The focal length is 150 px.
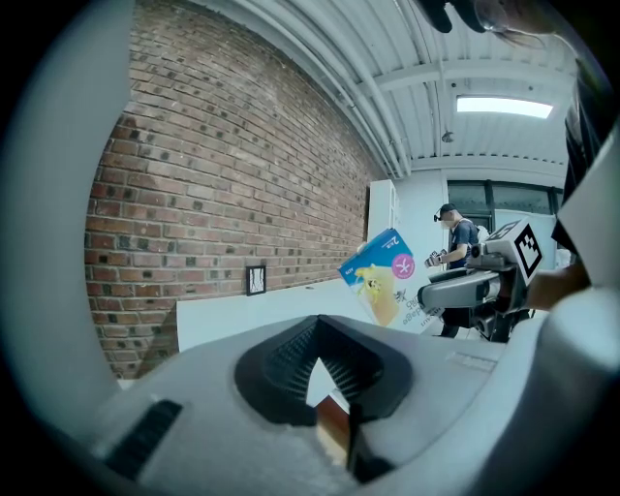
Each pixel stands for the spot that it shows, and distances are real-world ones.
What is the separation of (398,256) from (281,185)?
826 mm

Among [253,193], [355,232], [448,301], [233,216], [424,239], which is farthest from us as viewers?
[424,239]

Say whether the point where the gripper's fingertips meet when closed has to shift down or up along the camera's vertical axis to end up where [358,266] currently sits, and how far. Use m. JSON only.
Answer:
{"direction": "up", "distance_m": 0.030}

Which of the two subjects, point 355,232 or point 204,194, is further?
point 355,232

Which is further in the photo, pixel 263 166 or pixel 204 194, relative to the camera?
pixel 263 166

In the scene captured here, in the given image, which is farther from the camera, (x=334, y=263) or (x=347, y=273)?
(x=334, y=263)

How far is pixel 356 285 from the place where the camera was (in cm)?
15.9

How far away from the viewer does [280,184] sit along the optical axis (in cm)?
82.2

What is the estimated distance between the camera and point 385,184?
1.64 m

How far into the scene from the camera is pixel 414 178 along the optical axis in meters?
2.38

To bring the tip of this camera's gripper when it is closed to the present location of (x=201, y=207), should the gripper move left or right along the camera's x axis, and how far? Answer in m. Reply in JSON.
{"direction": "left", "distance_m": 0.494}

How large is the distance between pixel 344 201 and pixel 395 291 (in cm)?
134.7

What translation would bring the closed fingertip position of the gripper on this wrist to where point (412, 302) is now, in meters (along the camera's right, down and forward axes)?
(0.107, 0.014, 0.040)

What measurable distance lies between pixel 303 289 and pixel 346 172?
3.930 feet

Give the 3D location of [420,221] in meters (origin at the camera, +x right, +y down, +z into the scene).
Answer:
(1.871, -0.445, 2.264)

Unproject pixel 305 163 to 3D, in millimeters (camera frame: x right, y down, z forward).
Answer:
(-70, -590, 955)

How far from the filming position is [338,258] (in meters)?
1.39

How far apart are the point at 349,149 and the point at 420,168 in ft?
6.17

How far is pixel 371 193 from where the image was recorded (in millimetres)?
1735

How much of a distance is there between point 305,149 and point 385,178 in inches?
87.35

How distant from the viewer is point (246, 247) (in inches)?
27.66

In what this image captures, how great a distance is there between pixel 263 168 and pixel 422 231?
8.678 ft

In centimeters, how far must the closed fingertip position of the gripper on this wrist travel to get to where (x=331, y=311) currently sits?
59.0

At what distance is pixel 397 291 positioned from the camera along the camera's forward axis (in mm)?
153

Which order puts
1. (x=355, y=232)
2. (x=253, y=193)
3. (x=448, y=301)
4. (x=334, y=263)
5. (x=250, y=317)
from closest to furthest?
1. (x=448, y=301)
2. (x=250, y=317)
3. (x=253, y=193)
4. (x=334, y=263)
5. (x=355, y=232)

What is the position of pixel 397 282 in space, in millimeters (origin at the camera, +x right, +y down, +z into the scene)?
(95, 42, 155)

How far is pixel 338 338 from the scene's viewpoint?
80mm
